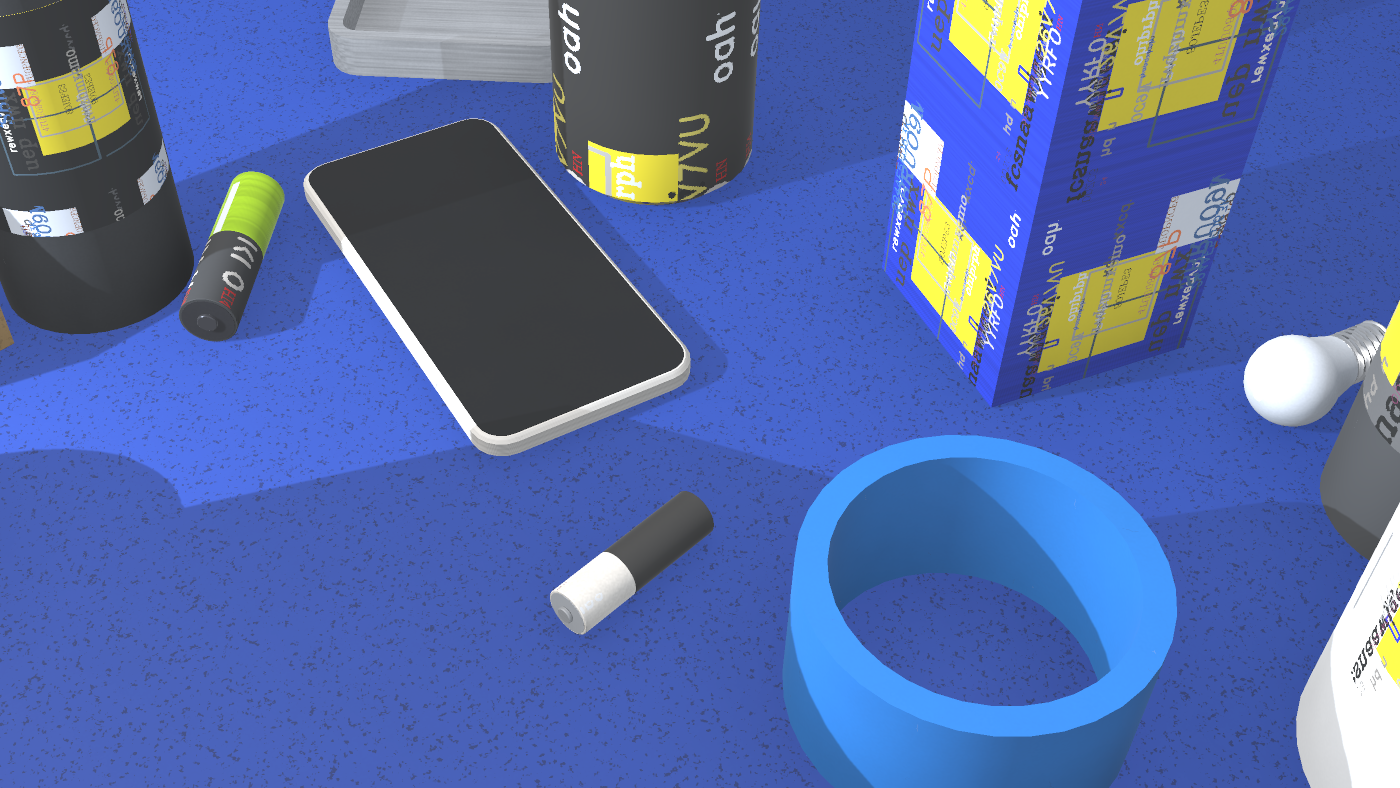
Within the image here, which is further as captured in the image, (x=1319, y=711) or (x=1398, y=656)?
(x=1319, y=711)

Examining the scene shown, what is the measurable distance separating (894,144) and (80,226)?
0.283m

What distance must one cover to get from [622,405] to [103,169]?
16.8cm

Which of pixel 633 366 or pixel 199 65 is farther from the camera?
pixel 199 65

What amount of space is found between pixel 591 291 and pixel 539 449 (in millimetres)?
64

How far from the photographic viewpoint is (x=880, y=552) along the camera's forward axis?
429mm

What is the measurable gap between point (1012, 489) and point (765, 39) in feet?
0.917

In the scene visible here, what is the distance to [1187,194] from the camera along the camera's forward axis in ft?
1.500

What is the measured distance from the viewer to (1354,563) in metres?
0.450

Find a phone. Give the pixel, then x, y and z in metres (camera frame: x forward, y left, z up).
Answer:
[495,286], at (0.512, 0.066, 0.035)

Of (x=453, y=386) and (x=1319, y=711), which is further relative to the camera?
(x=453, y=386)

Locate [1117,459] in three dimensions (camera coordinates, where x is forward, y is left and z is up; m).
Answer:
(0.476, -0.126, -0.020)

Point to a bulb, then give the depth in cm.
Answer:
(1308, 372), 46.8 cm

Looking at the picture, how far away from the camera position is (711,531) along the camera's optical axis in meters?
0.446

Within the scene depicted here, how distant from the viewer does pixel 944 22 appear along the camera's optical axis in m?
0.452

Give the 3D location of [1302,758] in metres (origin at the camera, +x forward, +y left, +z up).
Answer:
(0.403, -0.153, -0.093)

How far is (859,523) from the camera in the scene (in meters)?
0.411

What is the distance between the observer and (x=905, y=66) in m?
0.621

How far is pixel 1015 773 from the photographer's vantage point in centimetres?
36.2
